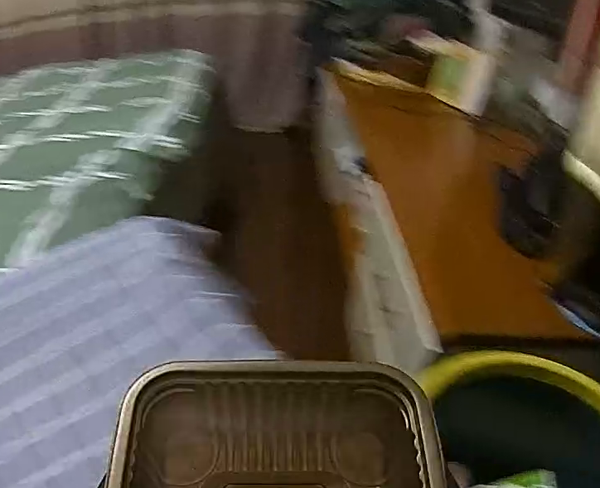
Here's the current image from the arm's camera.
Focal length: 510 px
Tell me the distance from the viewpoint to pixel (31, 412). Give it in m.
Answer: around 0.255 meters
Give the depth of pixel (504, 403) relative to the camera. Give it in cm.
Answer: around 40.1 centimeters
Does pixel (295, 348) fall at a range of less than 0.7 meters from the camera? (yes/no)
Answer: no
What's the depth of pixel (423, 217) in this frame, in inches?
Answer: around 34.6 inches
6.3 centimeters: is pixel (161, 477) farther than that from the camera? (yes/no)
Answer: yes
